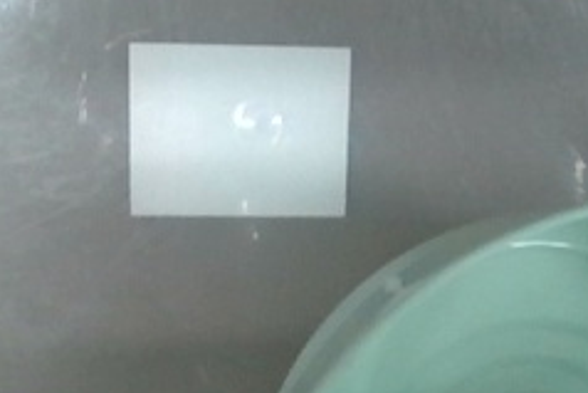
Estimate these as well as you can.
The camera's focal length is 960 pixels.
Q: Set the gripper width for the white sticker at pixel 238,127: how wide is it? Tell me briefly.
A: 4.5 cm, roughly.
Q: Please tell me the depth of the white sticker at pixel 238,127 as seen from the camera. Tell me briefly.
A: Close to 20.0 cm.
